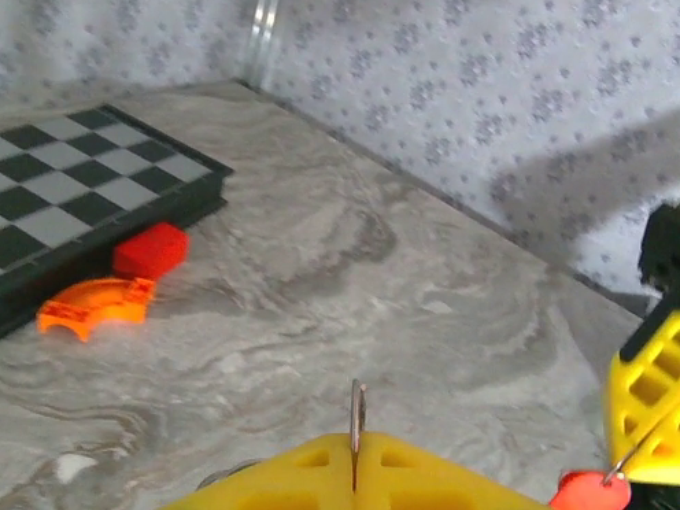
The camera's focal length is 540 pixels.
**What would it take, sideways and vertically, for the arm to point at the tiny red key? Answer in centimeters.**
I'd say 8.9 cm right and 9.2 cm down.

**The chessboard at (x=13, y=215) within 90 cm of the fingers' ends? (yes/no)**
Yes

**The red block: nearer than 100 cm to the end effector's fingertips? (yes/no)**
Yes

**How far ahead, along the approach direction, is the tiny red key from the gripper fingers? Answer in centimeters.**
7.1 cm or so.

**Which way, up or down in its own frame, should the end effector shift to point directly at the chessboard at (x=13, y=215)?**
It's down.

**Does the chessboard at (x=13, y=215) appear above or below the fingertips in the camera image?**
The chessboard at (x=13, y=215) appears above the fingertips in the camera image.

